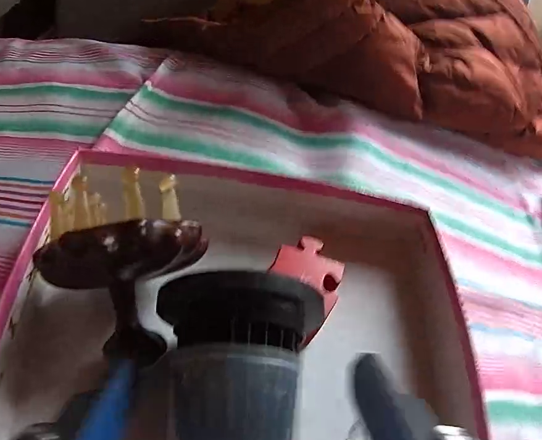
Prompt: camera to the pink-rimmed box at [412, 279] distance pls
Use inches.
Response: It's roughly 7.7 in from the lens.

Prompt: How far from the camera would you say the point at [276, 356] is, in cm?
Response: I'd estimate 10.3 cm.

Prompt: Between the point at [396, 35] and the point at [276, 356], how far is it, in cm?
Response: Looks like 29.6 cm.

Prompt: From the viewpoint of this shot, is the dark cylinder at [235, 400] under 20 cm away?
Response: Yes.

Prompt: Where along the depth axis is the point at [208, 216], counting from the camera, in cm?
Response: Roughly 18.7 cm.

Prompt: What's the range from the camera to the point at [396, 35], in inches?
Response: Roughly 11.5 in from the viewpoint.

